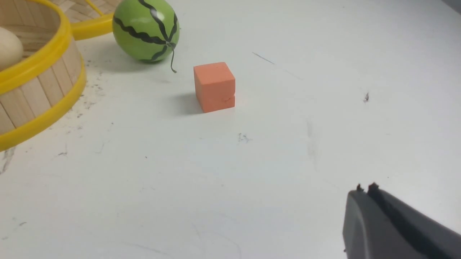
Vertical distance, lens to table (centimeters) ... 21.1
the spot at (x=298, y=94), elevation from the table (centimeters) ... 0.0
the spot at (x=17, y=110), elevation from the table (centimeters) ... 3.2
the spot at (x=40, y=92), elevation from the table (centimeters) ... 3.6
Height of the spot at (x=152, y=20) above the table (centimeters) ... 5.9
